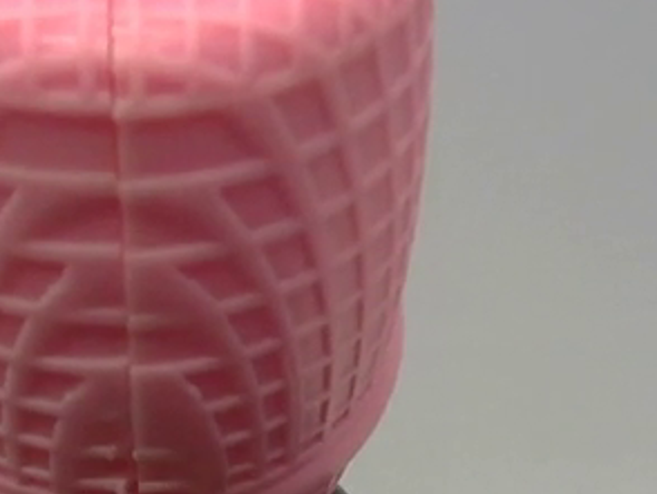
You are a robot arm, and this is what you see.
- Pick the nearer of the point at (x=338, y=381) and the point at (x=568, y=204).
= point at (x=338, y=381)
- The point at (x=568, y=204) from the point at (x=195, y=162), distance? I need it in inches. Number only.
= 11.5
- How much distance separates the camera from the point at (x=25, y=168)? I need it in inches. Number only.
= 2.2
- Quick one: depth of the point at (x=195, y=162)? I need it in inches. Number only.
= 2.3
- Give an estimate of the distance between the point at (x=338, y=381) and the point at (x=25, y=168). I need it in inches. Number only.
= 1.3
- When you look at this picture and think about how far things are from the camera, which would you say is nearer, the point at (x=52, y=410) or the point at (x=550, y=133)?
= point at (x=52, y=410)
